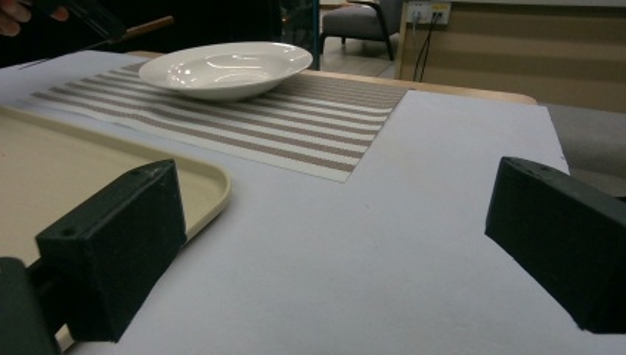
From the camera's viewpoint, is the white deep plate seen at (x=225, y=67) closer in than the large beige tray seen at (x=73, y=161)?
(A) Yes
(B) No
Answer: (B)
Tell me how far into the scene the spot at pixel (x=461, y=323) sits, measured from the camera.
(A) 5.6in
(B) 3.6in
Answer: (A)
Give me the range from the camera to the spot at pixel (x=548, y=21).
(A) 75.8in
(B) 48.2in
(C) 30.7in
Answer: (B)
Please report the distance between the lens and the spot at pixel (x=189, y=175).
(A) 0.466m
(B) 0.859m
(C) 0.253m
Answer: (C)
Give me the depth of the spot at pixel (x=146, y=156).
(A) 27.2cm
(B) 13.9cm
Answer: (A)
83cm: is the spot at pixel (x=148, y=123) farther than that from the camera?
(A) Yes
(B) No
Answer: (B)
